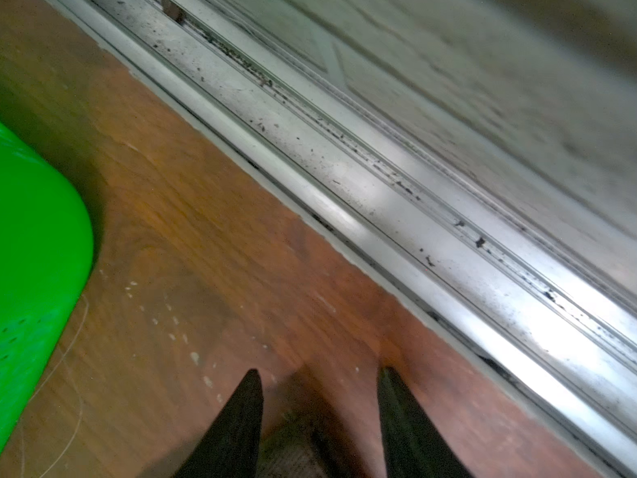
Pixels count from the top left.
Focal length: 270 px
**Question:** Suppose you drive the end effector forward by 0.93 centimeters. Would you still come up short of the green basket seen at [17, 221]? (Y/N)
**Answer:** Y

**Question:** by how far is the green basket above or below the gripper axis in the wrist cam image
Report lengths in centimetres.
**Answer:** 5 up

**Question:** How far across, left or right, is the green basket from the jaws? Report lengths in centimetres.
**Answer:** 10 left

